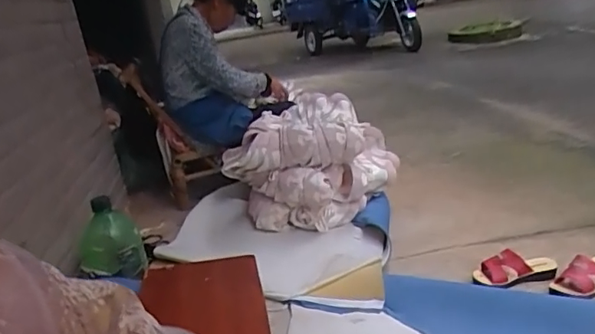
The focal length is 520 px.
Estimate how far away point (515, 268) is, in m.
1.301
